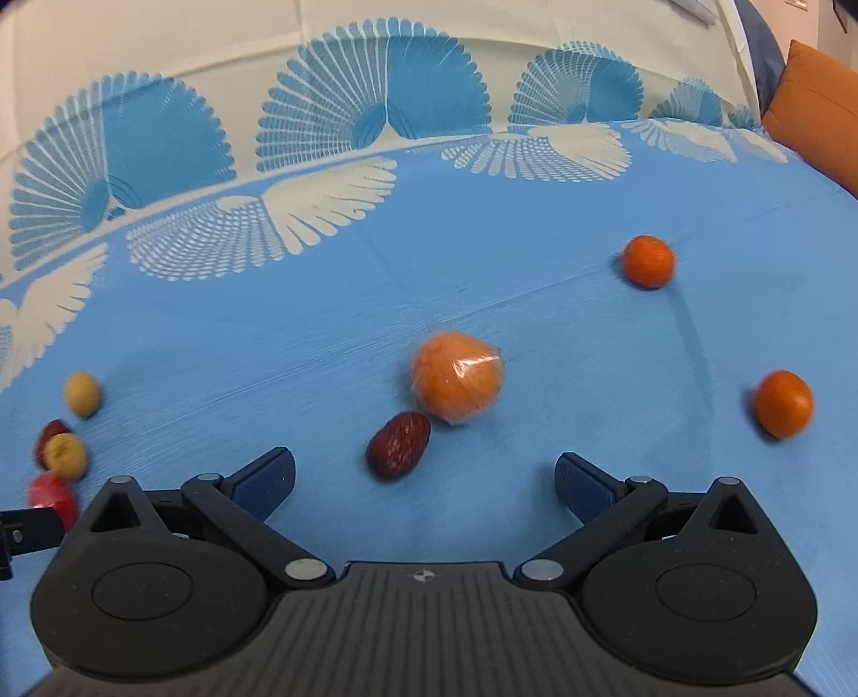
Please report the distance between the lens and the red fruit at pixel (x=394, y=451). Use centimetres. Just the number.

14.9

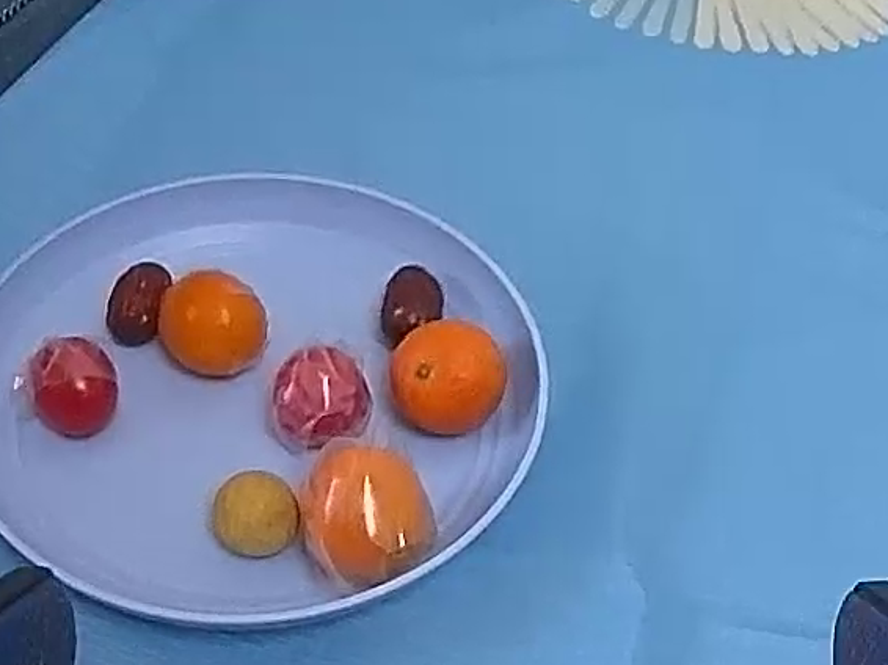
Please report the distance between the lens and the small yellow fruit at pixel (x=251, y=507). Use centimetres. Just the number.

35.2

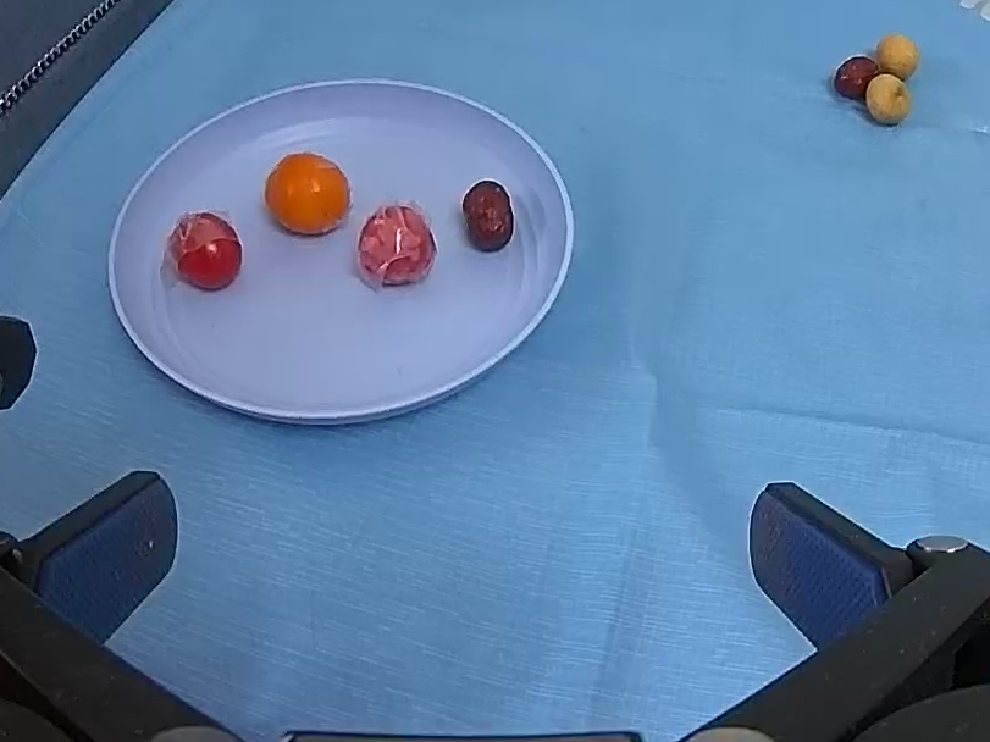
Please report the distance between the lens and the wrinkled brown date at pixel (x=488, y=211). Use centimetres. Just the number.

39.9

